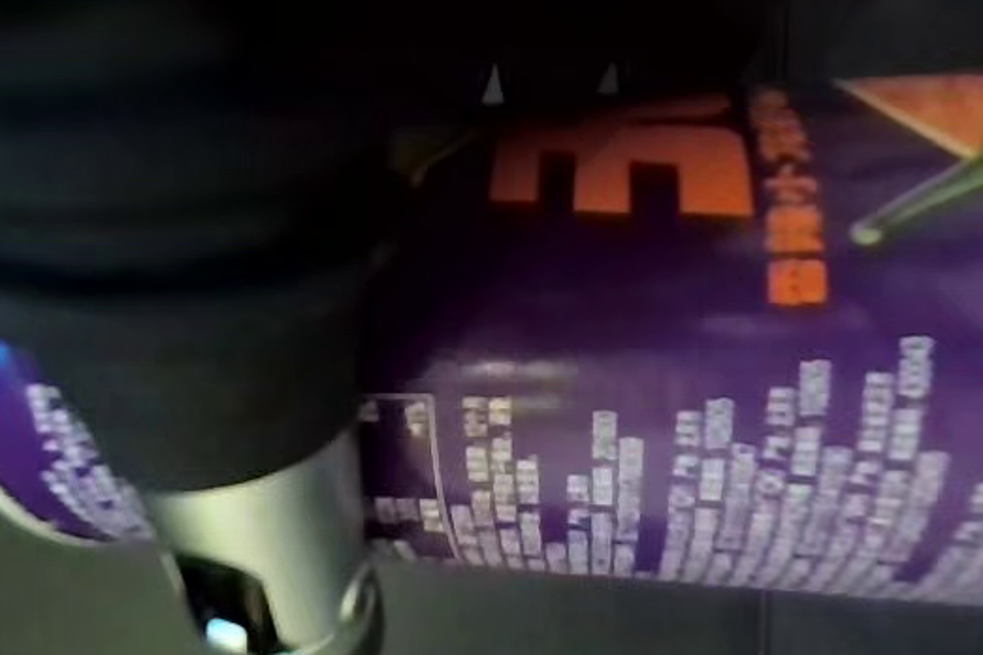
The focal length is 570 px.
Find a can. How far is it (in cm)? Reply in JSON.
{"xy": [731, 341], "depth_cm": 6.7}
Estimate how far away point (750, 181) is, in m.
0.072
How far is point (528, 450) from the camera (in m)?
0.073
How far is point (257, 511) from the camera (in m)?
0.065
